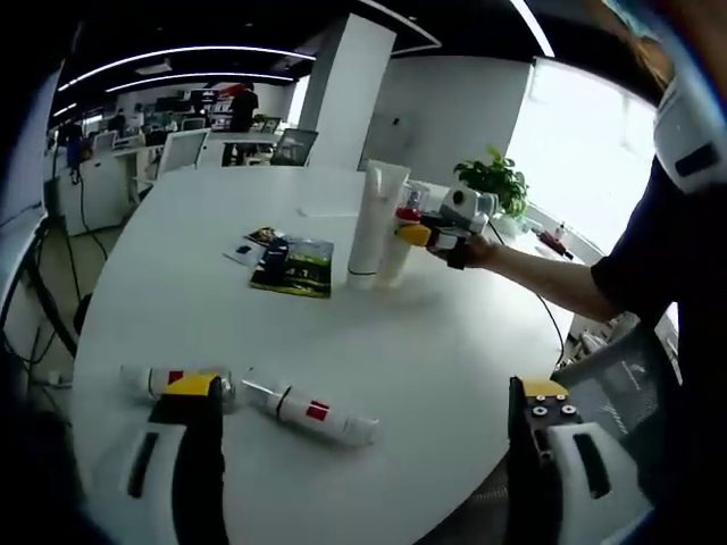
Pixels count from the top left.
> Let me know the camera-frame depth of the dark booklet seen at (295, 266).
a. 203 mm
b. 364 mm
b.
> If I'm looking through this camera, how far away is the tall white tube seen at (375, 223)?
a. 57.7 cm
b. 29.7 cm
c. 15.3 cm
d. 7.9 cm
b.
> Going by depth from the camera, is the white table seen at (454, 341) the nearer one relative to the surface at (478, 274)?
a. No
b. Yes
b.
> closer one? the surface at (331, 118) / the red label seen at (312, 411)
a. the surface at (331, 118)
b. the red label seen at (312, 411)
b.
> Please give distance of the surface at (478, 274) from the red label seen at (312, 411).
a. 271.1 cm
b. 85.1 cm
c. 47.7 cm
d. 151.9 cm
c.
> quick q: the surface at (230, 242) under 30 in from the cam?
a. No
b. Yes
b.
